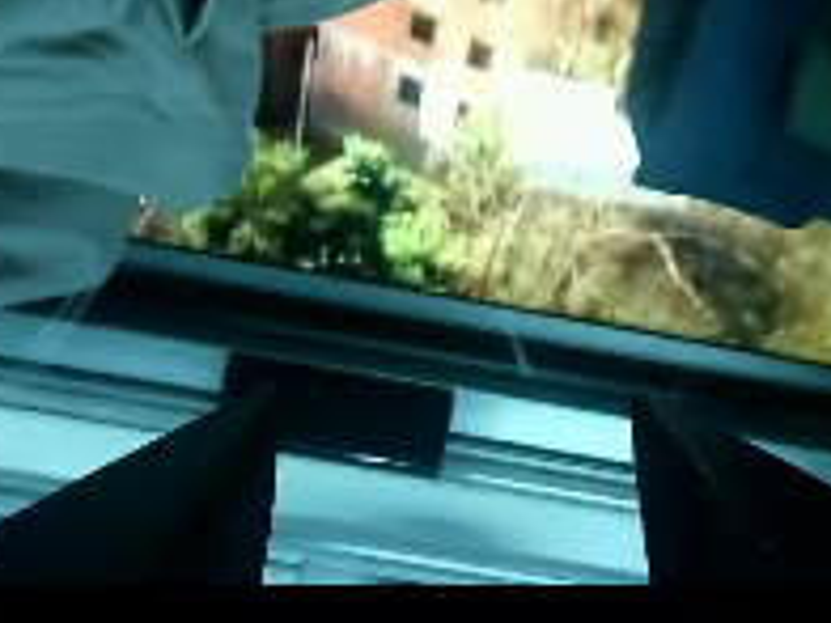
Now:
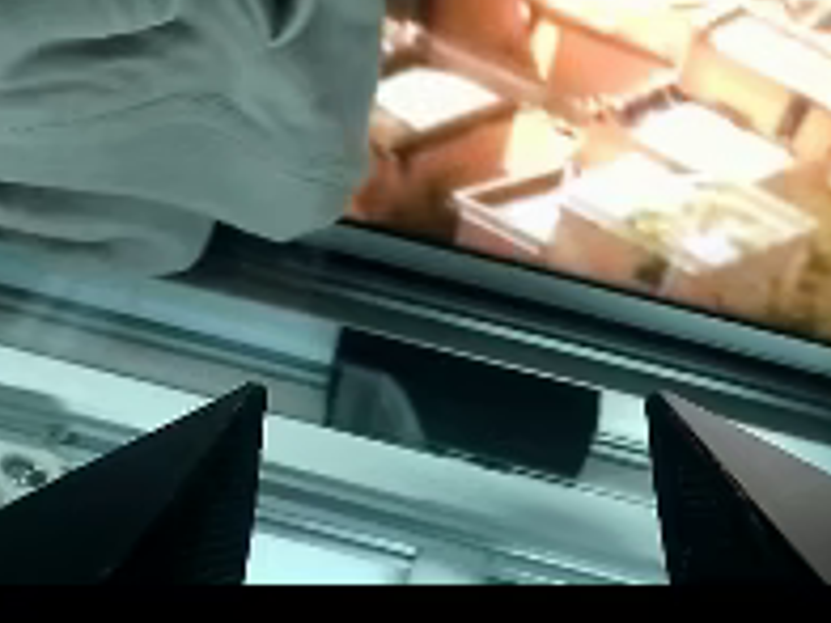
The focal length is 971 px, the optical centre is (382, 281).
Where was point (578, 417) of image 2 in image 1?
[436, 416]
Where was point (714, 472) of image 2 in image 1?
on the gripper
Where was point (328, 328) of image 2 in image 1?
[223, 353]
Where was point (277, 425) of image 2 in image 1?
hidden
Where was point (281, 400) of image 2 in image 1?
hidden
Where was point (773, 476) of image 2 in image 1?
on the gripper
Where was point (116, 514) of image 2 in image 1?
on the gripper
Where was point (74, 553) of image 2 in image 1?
on the gripper
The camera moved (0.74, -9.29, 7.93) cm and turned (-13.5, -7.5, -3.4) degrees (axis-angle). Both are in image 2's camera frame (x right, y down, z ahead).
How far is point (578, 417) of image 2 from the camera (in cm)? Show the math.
In image 1: (436, 416)
Lens distortion: small
With the camera's turn undone = (436, 416) rotated by (13.5, 7.5, 3.4) degrees = (564, 193)
Shift in y = 193 − 417 = -224 px
Pixels from centre = 193 − 281 = -88 px
Depth = (focal length × move down − pixels from centre × move ahead) ÷ shift = (971 × (-9.29) − (-88) × 7.93) ÷ (-224) = (-9020.59 − (-697.84)) ÷ (-224) = -8322.75 ÷ (-224) = 37.2 cm
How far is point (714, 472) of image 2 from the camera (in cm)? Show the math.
In image 1: it moves with the camera, so can't triangulate
Depth by eye ≈ 13.6 cm
